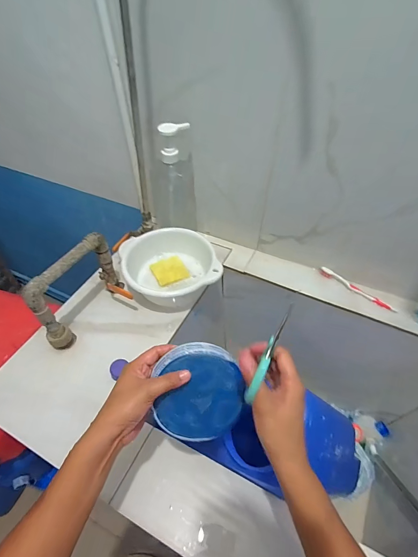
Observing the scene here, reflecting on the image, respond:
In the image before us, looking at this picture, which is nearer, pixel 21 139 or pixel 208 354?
pixel 208 354

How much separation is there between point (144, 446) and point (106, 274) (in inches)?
14.28

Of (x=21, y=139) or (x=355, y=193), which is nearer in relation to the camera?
(x=355, y=193)

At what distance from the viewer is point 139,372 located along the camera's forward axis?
1.142 feet

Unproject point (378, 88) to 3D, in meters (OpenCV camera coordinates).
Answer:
(0.244, -0.270, 0.485)

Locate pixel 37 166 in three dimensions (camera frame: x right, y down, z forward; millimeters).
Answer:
(-627, -396, 1119)

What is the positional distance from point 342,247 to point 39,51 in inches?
37.50

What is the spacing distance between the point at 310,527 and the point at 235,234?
640mm

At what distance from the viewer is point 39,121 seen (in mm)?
1008

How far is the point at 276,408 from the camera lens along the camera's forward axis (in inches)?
11.26

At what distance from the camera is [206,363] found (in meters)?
0.356

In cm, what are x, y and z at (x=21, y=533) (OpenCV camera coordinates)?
(-18.5, 25.1, 26.0)

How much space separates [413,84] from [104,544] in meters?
1.653

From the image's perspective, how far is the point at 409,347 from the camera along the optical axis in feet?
2.763

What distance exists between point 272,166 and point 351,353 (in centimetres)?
49.4

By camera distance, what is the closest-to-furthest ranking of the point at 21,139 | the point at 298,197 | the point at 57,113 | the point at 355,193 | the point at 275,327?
the point at 355,193 < the point at 298,197 < the point at 275,327 < the point at 57,113 < the point at 21,139

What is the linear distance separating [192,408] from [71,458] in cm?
14.5

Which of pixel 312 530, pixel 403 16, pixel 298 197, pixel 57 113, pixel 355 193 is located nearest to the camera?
pixel 312 530

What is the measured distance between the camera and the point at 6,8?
82.9 centimetres

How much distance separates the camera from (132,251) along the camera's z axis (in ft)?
2.265

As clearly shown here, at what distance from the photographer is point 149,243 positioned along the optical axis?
0.722 m

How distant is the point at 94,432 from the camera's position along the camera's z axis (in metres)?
0.306

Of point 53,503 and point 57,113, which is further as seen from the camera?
point 57,113
